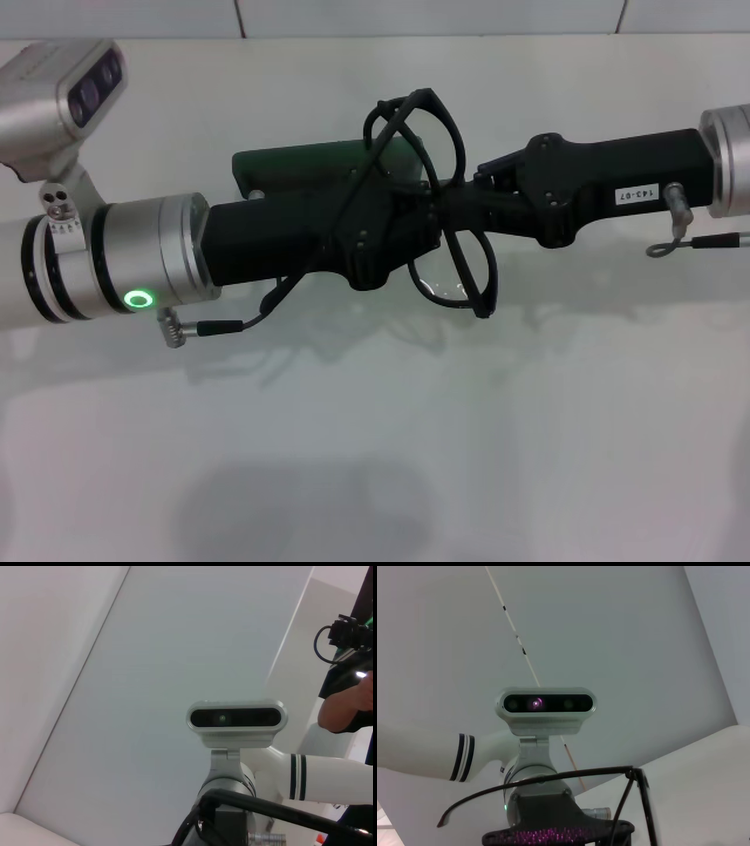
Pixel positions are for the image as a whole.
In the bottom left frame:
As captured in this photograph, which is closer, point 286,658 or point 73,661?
point 73,661

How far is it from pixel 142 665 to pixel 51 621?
210 mm

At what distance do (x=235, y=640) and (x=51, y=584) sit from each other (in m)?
0.368

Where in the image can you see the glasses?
(280, 811)

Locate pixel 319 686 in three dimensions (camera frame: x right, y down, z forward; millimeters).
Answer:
(724, -112, 1891)

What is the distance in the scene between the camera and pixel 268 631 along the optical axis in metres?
0.742

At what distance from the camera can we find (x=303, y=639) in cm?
192.8

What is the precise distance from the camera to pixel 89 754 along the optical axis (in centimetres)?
75.8

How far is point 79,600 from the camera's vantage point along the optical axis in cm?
68.5

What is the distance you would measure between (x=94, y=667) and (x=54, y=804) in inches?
11.94

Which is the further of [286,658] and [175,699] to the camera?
[286,658]

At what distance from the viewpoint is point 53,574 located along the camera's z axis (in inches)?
23.38

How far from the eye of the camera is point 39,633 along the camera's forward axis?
0.612 meters

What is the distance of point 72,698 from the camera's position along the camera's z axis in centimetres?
77.8

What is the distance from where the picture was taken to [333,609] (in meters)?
1.931

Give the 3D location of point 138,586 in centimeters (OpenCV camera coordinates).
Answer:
(-9.9, -27.0, 79.5)

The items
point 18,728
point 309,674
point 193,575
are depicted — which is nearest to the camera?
point 18,728

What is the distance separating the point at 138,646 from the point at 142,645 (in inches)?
0.42
